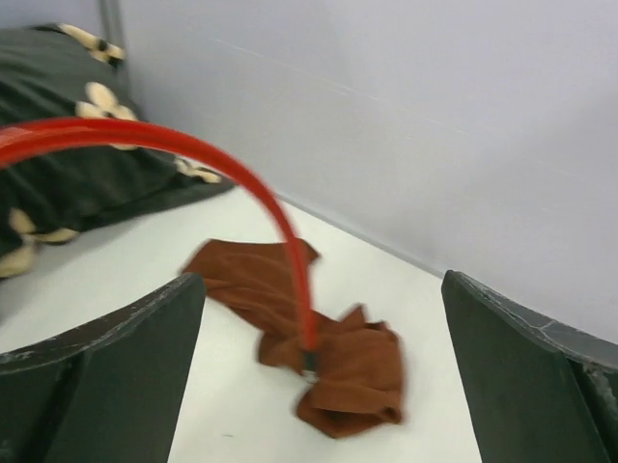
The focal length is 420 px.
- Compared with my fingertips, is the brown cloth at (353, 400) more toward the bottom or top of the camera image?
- Bottom.
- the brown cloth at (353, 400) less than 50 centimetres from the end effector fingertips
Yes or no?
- Yes.
